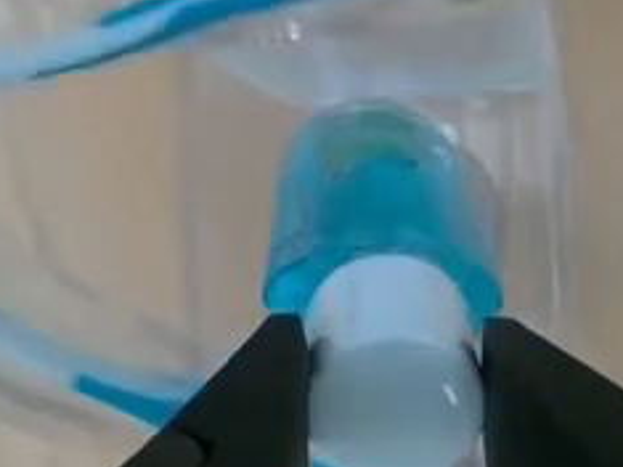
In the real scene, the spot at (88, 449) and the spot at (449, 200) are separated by sixteen centimetres, point to point.
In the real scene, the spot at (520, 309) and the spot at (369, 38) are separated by eight centimetres, point to point.
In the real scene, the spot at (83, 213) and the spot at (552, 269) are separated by thirteen centimetres, point to point.
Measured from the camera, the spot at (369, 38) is twenty-three centimetres away.
